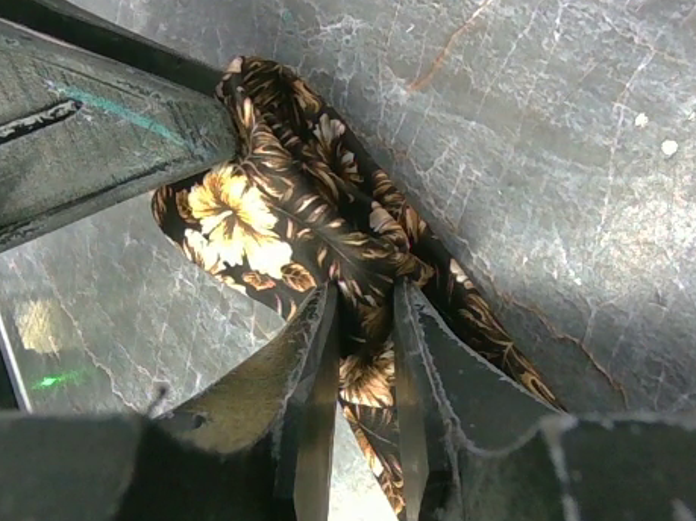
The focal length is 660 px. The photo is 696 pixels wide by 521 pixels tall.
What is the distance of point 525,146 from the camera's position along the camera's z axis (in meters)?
0.134

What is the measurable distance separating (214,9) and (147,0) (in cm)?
4.5

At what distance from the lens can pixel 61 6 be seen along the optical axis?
0.577 ft

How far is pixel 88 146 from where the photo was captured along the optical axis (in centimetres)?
14.9

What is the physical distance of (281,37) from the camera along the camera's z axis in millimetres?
187

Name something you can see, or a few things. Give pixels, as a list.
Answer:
- tie [264, 199]

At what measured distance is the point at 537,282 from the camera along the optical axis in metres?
0.134

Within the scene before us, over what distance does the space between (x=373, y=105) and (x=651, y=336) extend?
0.085 metres

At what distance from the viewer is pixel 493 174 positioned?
0.140 m

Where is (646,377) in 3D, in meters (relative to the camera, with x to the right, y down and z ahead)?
(0.055, 0.022, 0.120)

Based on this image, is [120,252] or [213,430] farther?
[120,252]

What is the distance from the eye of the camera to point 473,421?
0.074 metres

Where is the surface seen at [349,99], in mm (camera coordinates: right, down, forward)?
(1, -42, 169)

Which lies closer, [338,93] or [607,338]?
[607,338]

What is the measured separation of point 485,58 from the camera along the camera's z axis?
14.0 cm

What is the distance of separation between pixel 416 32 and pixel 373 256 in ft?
0.186

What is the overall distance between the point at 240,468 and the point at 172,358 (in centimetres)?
20.2

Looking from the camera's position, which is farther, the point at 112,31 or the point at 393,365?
the point at 112,31
